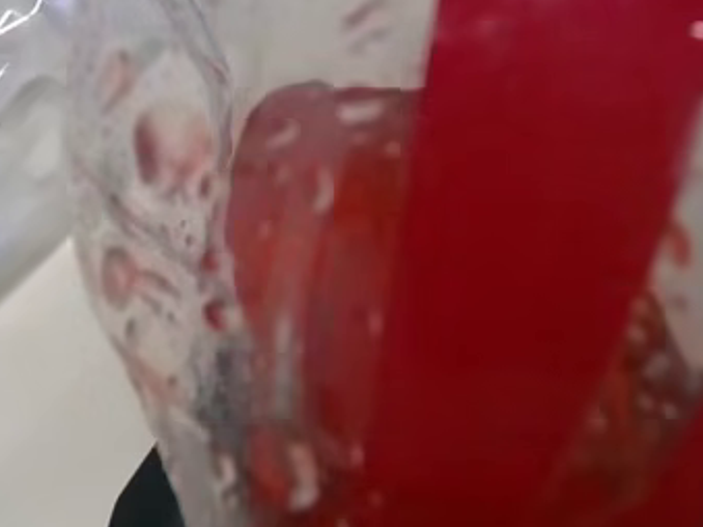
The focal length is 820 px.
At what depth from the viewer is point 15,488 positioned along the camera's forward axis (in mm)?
154

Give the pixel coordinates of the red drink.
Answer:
(565,231)

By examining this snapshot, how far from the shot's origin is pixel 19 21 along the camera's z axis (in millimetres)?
191

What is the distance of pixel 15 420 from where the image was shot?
0.17 metres

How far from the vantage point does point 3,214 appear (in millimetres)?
194

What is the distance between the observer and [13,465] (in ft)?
0.52

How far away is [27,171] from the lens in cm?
19.6
